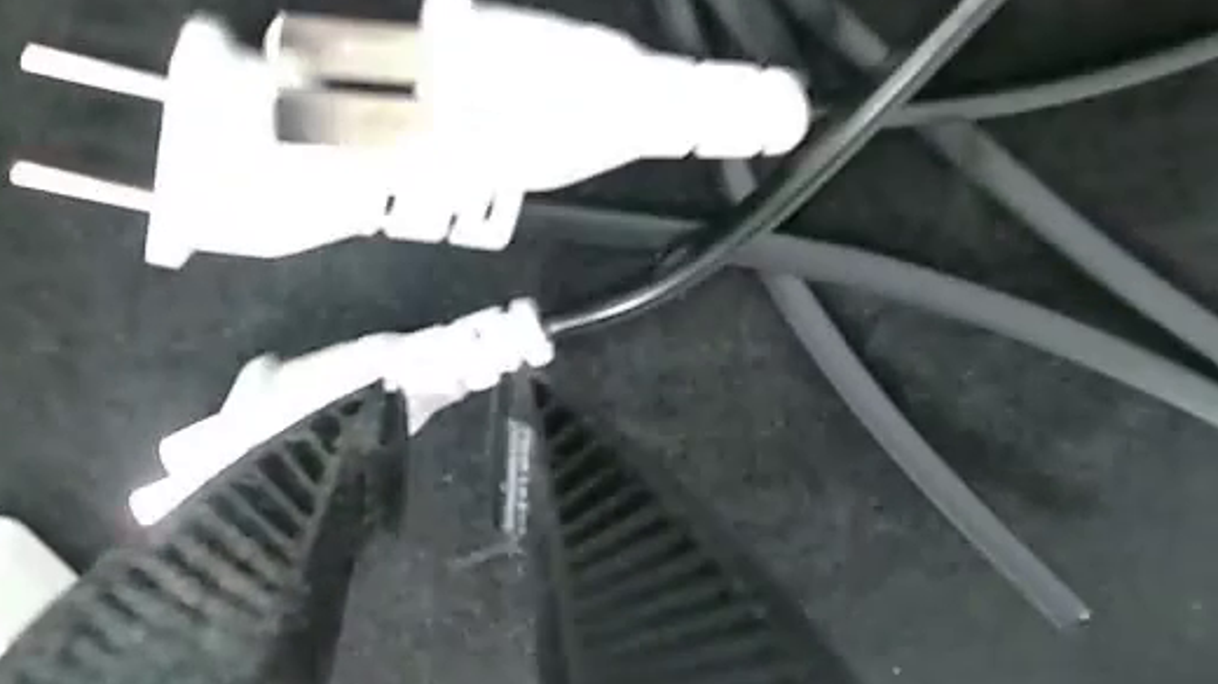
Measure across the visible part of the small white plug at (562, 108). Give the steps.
Actual size ≈ 6.2 cm
Edge pixels: (162, 129), (803, 96)
Size in the image = √((803 − 162)² + (129 − 96)²) = 642 px
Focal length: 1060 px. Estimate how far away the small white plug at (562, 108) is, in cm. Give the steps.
Depth = focal length × actual size ÷ size in the image = 1060 × 6.2 ÷ 642 = 10.2 cm
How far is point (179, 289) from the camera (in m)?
0.125
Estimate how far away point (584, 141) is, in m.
0.103
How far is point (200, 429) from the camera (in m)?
0.133
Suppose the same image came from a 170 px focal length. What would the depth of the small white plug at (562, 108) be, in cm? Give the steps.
Depth = focal length × actual size ÷ size in the image = 170 × 6.2 ÷ 642 = 1.6 cm
